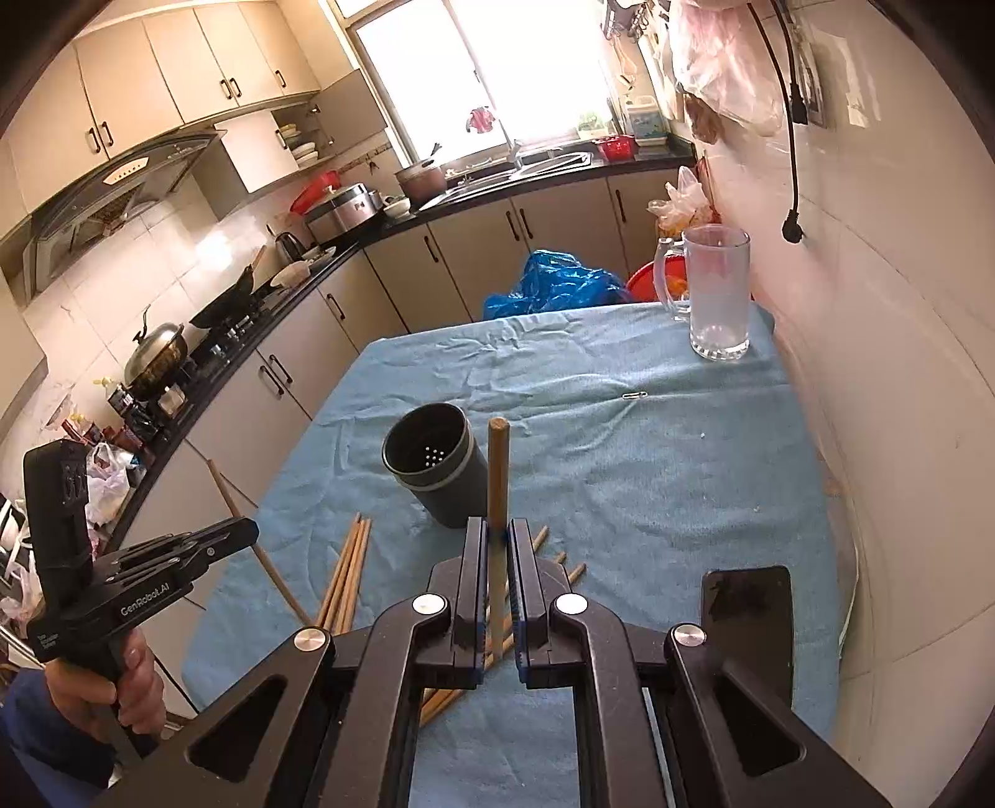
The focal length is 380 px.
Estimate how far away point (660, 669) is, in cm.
6.2
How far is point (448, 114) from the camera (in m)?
1.482
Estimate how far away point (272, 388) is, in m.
1.139
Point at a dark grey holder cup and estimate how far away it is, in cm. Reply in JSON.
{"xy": [430, 450], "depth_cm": 36.3}
